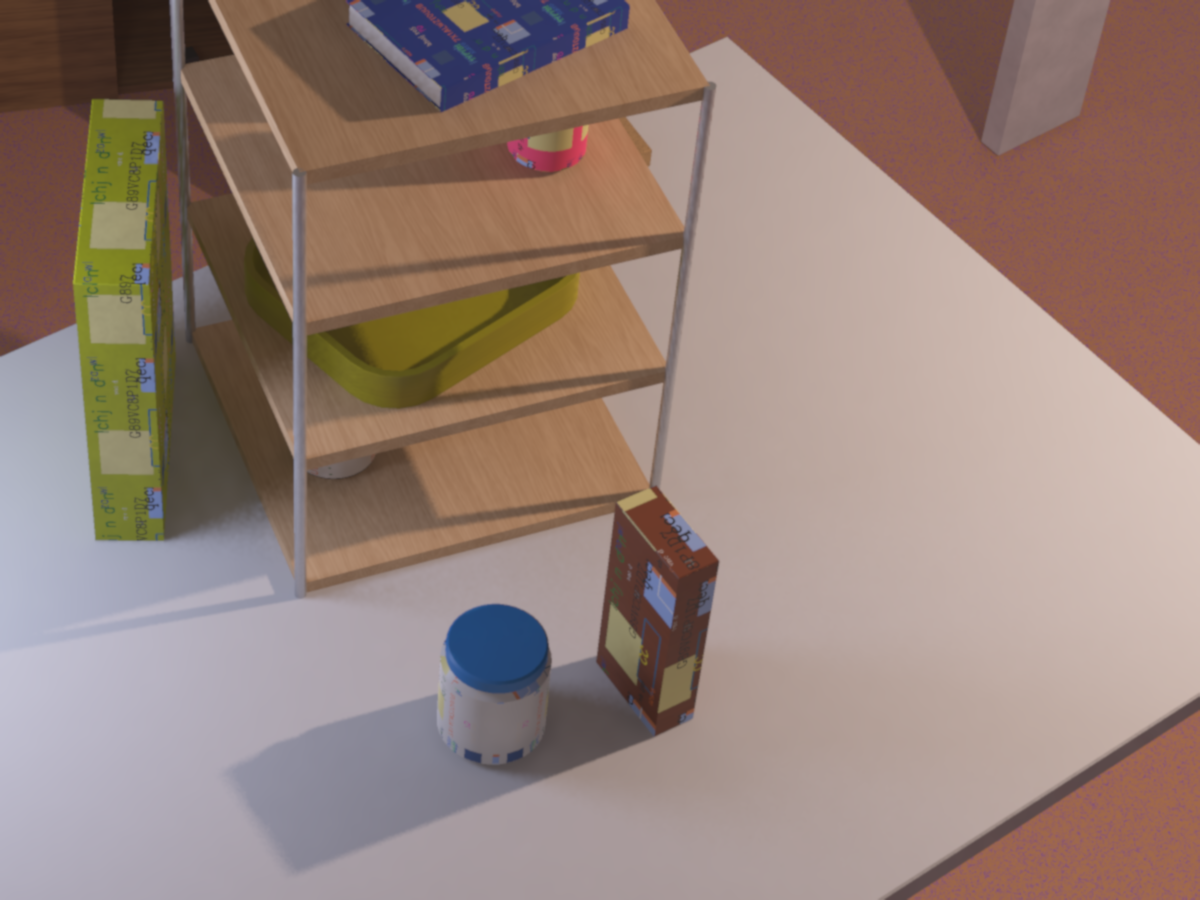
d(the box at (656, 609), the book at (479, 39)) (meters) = 0.45
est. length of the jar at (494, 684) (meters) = 0.13
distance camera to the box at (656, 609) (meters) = 2.14
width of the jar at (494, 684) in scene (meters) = 0.08
